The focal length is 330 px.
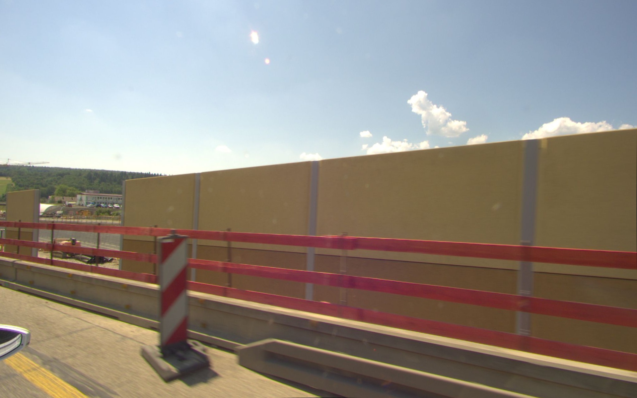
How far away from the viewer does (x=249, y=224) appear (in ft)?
33.6

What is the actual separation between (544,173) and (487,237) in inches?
61.3

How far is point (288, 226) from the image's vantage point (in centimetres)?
942

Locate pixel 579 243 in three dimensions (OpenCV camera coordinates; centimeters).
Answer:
(471, 68, 589)

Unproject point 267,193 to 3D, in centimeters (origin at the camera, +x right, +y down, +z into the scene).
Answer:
(-154, -34, 987)

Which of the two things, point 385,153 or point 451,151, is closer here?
point 451,151

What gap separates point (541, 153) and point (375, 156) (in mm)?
3402

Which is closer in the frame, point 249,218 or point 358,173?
point 358,173

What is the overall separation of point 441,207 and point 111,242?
2464 inches

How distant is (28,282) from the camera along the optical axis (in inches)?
239

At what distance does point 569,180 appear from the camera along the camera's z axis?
6.01 m

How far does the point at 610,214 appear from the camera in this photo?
18.6 ft

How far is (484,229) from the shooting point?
672 cm

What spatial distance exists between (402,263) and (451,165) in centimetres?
240

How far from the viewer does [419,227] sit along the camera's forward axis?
741 centimetres

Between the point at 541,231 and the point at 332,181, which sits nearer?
the point at 541,231

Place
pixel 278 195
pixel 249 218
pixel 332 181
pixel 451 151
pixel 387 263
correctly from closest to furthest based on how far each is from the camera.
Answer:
pixel 451 151 < pixel 387 263 < pixel 332 181 < pixel 278 195 < pixel 249 218

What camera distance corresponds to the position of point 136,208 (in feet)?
45.2

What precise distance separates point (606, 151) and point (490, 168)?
6.02 ft

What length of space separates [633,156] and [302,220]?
696 centimetres

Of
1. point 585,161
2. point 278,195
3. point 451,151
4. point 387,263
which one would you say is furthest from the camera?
point 278,195

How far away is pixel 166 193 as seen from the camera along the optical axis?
12639 millimetres

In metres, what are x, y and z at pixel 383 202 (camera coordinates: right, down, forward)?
(1.56, -0.07, 7.90)
